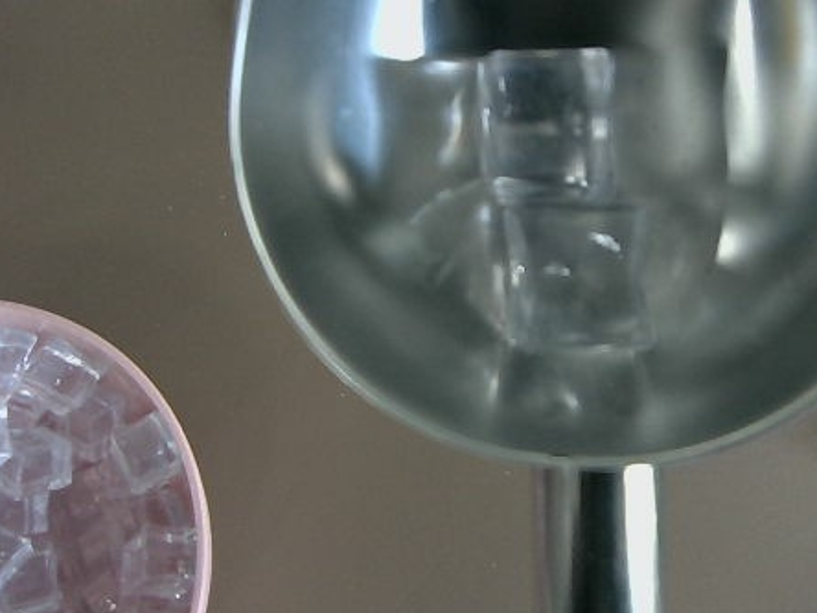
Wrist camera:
Input: Along the camera's axes, how far is it from the scoop near (600, 105) to the ice near (573, 254) in each of left/right, up/down and forward/back?
Output: left: 5 millimeters, down: 22 millimeters, back: 9 millimeters
Input: Given a 30 millimeters finger opening, is the ice too wide? Yes or no?
Output: no
